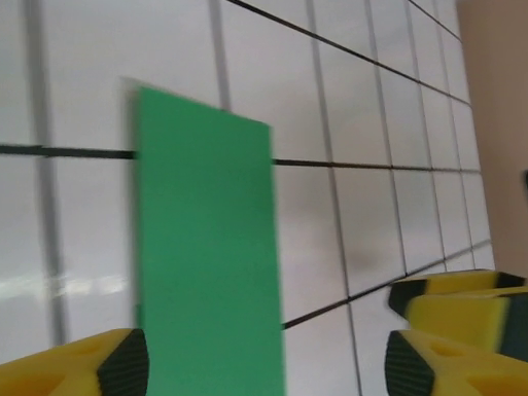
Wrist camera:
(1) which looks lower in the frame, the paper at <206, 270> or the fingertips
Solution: the fingertips
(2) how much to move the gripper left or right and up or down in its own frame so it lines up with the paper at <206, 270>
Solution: left: 1.2 in, then down: 2.0 in
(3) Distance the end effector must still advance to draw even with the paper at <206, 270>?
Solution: about 3.9 in
